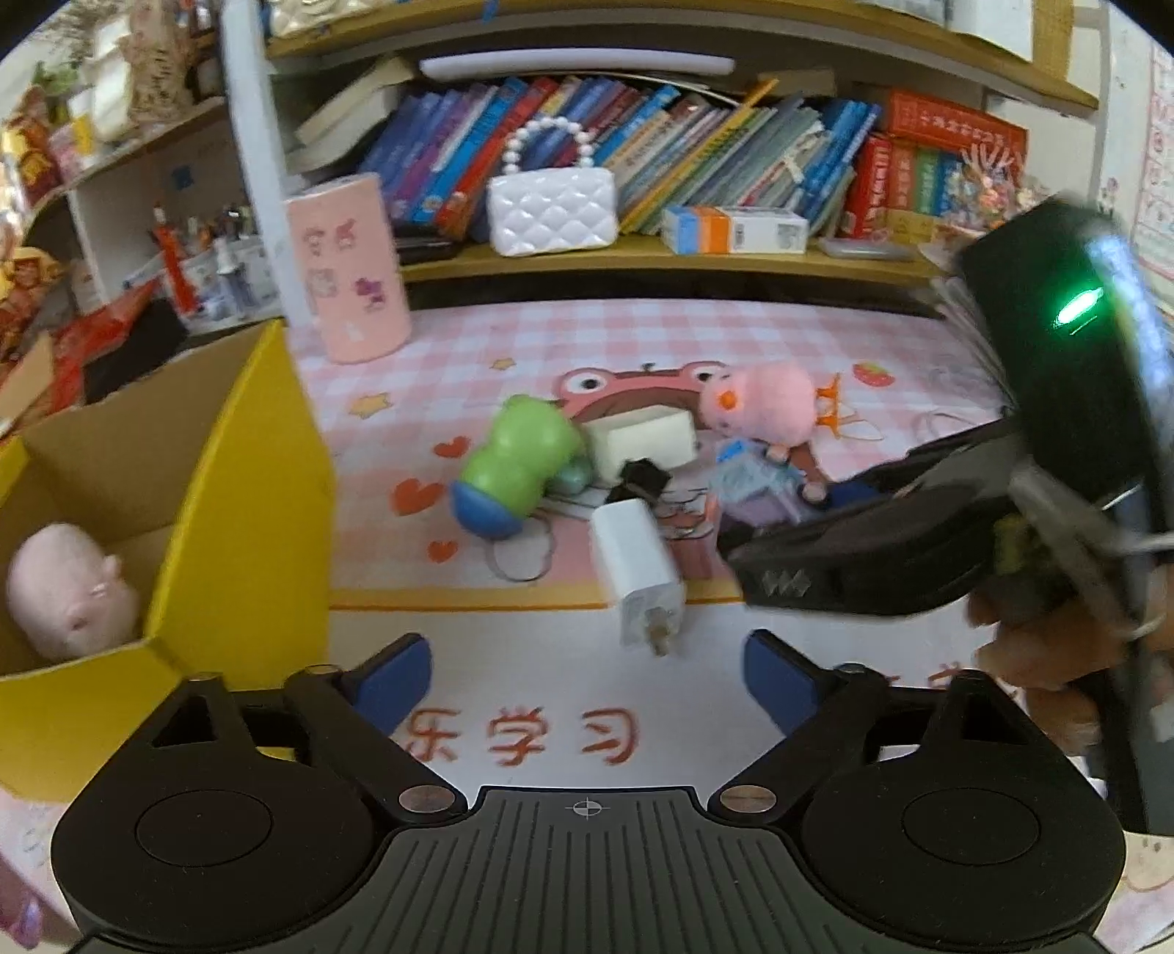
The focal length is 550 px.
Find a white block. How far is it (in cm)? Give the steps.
Location: (658, 432)
Opposite edges: (591, 454), (693, 429)
Apparent size = √((693 − 591)² + (454 − 429)²) = 105 px
Physical size ≈ 5.9 cm
Distance = focal length × physical size / apparent size = 550 × 5.9 / 105 = 30.9 cm
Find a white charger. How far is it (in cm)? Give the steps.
Location: (633, 564)
Opposite edges: (611, 503), (667, 652)
Apparent size = √((667 − 611)² + (652 − 503)²) = 159 px
Physical size ≈ 6.9 cm
Distance = focal length × physical size / apparent size = 550 × 6.9 / 159 = 23.9 cm
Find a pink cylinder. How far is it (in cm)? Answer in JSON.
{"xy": [348, 260], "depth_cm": 38.7}
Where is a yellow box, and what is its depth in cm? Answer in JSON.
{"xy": [202, 475], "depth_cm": 15.4}
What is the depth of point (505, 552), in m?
0.283
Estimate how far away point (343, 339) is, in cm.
43.2
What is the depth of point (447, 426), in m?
0.368
